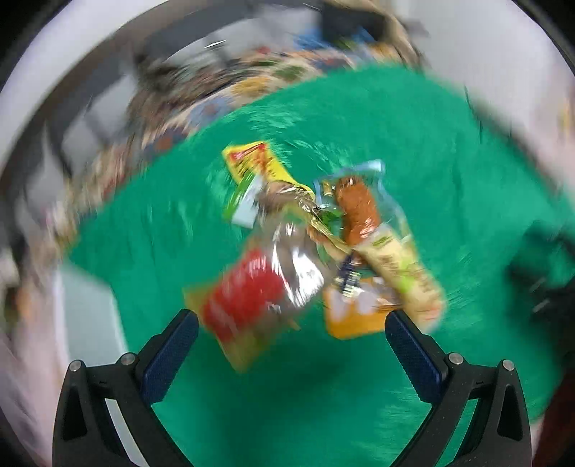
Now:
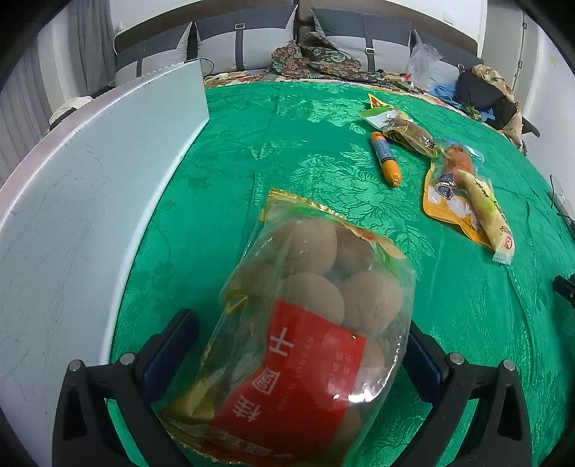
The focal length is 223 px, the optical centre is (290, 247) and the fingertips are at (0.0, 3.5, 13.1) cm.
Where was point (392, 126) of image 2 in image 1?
[264, 215]
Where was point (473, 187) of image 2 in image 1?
[378, 268]
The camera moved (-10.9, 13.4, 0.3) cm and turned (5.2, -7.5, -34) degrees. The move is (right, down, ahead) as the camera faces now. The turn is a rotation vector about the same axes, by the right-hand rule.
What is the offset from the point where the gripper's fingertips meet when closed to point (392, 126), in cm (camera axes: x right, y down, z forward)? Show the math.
In image 1: (264, 215)
Lens distortion: too large to triangulate
Depth by eye: about 21.7 cm
Right of the camera: about 12.2 cm
Down from the camera: about -14.4 cm
Offset = (right, down, depth) - fingertips = (12.2, -14.4, 21.7) - (0.0, 3.5, 13.1) = (12.2, -17.9, 8.6) cm
If I closed now, would that point be between the fingertips? no
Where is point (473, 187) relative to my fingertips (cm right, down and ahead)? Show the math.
In image 1: (378, 268)
Lens distortion: too large to triangulate
Depth by eye: about 15.1 cm
Right of the camera: about 17.3 cm
Down from the camera: about -5.6 cm
Offset = (right, down, depth) - fingertips = (17.3, -5.6, 15.1) - (0.0, 3.5, 13.1) = (17.3, -9.1, 2.0) cm
If I closed now, would that point be between the fingertips? no
